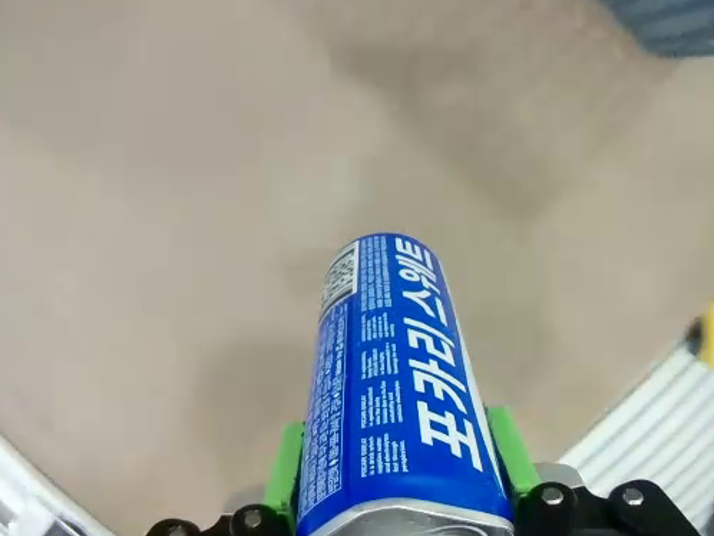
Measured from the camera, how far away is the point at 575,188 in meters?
0.29

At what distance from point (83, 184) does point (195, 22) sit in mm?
123

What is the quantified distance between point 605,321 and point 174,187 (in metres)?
0.29

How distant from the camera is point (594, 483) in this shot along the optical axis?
0.49m

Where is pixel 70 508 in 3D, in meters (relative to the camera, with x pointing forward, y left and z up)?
(0.357, 0.243, -0.196)

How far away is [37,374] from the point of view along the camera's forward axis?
33.4cm

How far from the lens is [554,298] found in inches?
12.15

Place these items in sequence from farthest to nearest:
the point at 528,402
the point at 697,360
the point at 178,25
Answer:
the point at 697,360 > the point at 528,402 > the point at 178,25

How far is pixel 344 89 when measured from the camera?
0.29 metres

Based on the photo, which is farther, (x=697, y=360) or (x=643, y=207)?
(x=697, y=360)

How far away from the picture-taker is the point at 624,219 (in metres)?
0.30

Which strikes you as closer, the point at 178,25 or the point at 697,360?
the point at 178,25

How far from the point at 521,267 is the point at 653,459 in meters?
0.36

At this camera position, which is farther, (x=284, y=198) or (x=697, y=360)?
(x=697, y=360)

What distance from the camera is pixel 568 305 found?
310mm

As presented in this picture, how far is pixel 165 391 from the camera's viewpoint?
33.2 centimetres

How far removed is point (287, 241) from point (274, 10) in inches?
5.45

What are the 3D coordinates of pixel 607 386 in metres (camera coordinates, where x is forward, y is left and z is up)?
(0.321, -0.171, -0.080)

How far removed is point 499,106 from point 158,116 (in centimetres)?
20.3

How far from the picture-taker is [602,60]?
0.905ft

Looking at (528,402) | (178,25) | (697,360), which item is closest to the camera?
(178,25)

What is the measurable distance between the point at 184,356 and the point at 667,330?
32.8cm

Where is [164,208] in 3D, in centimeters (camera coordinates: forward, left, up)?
(30.4, 11.9, 3.7)
